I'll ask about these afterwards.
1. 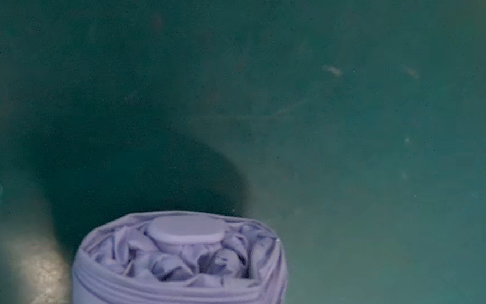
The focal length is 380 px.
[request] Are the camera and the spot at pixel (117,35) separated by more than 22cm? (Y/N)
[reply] N
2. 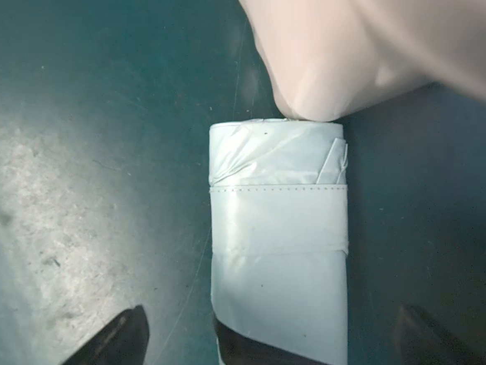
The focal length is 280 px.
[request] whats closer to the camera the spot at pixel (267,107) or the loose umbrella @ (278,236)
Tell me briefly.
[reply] Going with the loose umbrella @ (278,236).
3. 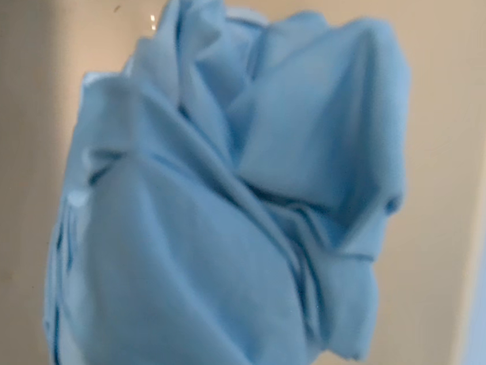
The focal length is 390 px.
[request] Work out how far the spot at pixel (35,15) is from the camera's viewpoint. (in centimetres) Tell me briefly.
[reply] That's 13.9cm.
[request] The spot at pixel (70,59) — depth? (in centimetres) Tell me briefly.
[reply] Close to 15.1cm.
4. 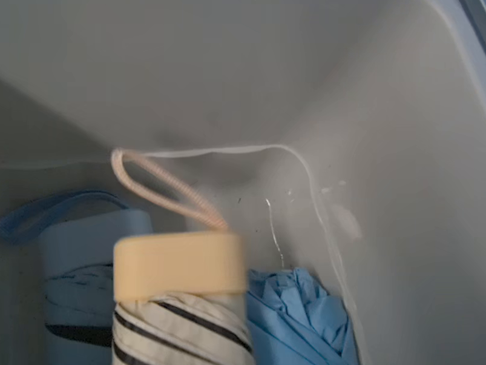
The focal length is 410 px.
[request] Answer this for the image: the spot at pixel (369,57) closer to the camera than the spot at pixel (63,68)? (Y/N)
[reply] N
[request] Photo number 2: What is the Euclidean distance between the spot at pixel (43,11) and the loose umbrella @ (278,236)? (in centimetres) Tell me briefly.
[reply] That's roughly 17.5cm.
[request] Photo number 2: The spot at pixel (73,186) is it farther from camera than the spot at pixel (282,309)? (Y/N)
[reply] Y
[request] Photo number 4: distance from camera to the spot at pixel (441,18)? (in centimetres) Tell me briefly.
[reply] 16.2cm from the camera.
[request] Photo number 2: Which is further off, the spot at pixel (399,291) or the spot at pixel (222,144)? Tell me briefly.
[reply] Farther: the spot at pixel (399,291)
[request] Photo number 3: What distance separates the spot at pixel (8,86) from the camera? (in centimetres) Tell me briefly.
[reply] I'd say 14.0cm.
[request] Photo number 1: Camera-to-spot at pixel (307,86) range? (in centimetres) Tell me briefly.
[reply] Its depth is about 12.5cm.
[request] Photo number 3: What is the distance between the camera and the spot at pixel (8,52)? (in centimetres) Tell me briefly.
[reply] About 13.7cm from the camera.
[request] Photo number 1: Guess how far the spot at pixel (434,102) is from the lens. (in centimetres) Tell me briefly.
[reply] 15.1cm from the camera.
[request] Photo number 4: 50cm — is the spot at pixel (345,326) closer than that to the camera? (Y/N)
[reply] Y
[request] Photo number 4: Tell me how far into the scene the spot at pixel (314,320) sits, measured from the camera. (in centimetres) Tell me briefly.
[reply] 17.7cm or so.
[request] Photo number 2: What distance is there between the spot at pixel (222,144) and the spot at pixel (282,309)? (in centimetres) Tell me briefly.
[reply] It's about 7.8cm.
